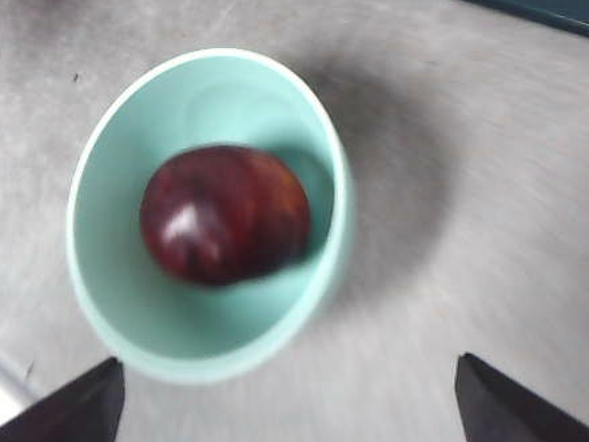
- Which lies at a shorter distance from the camera: the point at column 187, row 42 or the point at column 514, row 359?
- the point at column 514, row 359
- Is it the point at column 190, row 26 or the point at column 484, row 96 that's closer to the camera?
- the point at column 484, row 96
- Guess how far the point at column 362, row 411 is from the lens.
- approx. 23.7 centimeters
